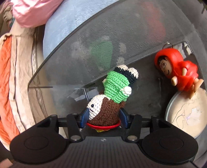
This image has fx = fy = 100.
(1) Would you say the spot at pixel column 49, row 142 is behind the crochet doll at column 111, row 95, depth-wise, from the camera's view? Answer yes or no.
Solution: No
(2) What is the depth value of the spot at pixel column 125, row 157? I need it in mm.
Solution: I'd estimate 42 millimeters.
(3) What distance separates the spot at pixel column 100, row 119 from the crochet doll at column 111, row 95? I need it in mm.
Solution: Roughly 37 millimeters in a straight line.
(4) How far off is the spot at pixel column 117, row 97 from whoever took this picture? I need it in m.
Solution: The depth is 0.133 meters.
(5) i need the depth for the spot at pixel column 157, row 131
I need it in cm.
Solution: The spot at pixel column 157, row 131 sits about 6.1 centimeters away.
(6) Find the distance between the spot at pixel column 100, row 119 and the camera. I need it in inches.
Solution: Roughly 4.9 inches.
